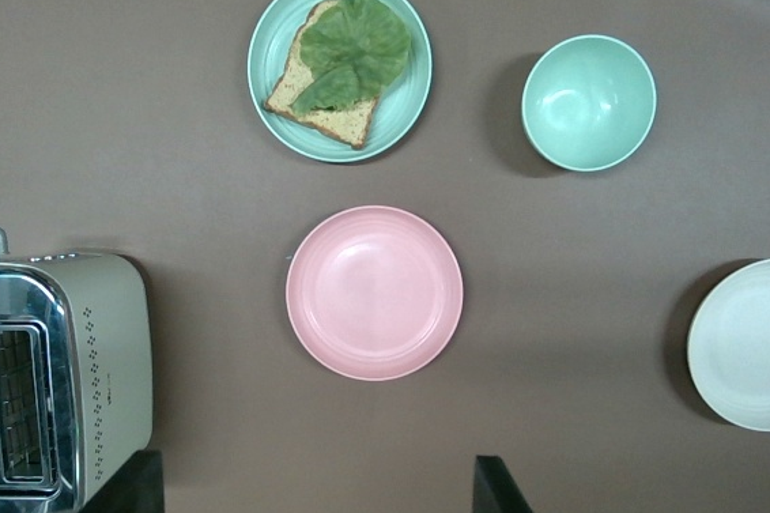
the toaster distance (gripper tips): 43 cm
